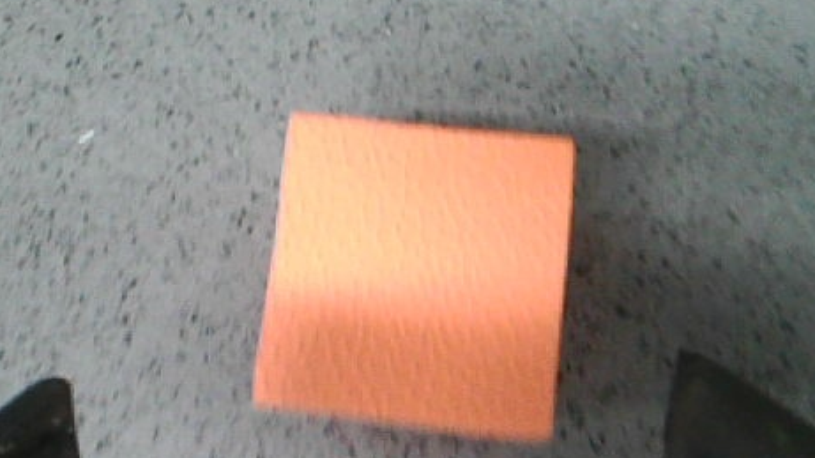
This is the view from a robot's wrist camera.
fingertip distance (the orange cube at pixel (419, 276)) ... 6 cm
